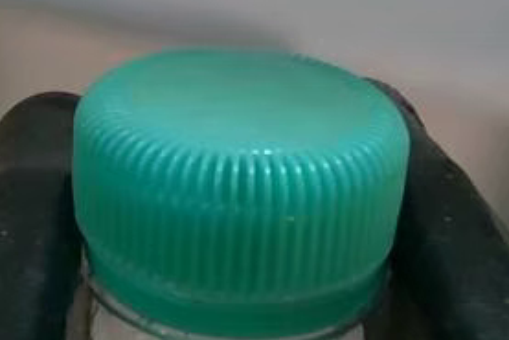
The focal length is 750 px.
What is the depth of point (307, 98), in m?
0.068
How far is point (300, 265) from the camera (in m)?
0.060
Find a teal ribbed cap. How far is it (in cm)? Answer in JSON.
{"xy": [237, 175], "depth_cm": 5.8}
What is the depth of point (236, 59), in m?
0.077
